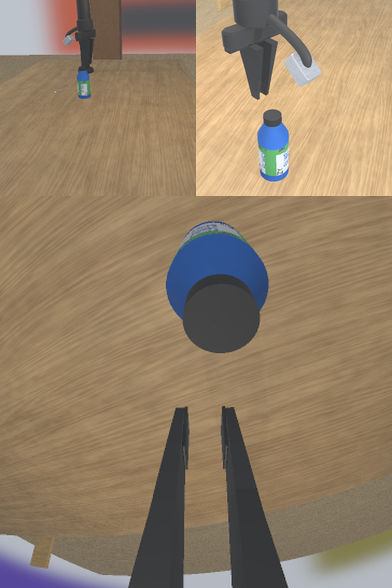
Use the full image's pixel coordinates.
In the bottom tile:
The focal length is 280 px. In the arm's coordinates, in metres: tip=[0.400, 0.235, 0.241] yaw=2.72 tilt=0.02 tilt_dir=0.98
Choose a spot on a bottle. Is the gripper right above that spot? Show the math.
Bottle: at (218, 297)
Where the gripper would land: (205, 292)
Error right in the image ≈ 0.005 m
Error up in the image ≈ 0.046 m
Image right, in the arm's axes = (cos(yaw), sin(yaw)) = (cos(2.72), sin(2.72)) = (-0.912, 0.409)
Image up, in the arm's axes = (-sin(yaw), cos(yaw)) = (-0.409, -0.912)
Move = error right × image right + error up × image up = 0.005 × (-0.912, 0.409) + 0.046 × (-0.409, -0.912) = (-0.023, -0.040) m
Target = tip + move = (0.400, 0.235) + (-0.023, -0.040) = (0.377, 0.195) m
Length of the move = √((-0.023)² + (-0.040)²) = 0.046 m
Lined up (within 0.02 m)? 0.046 ≥ 0.02, so no
